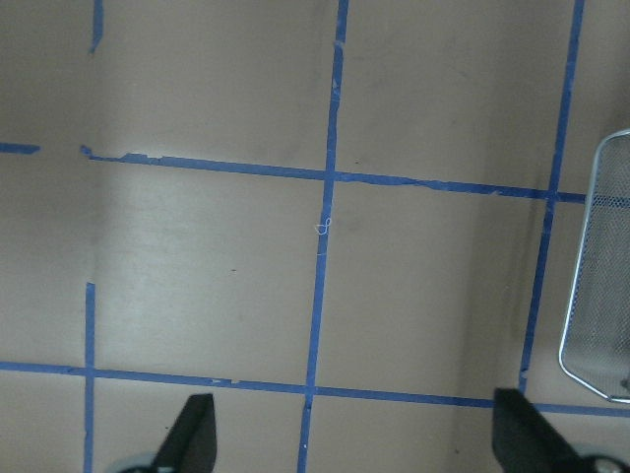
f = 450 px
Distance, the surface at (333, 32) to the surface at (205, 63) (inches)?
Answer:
roughly 5.2 inches
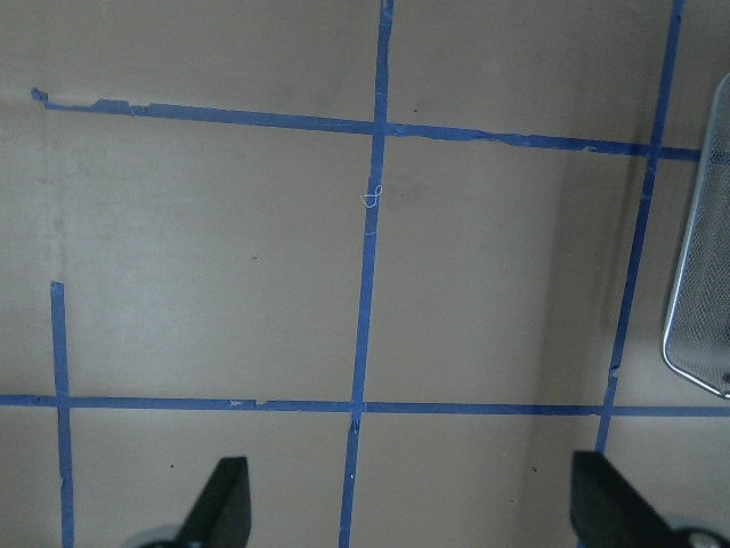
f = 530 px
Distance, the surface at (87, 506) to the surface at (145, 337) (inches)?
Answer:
roughly 6.4 inches
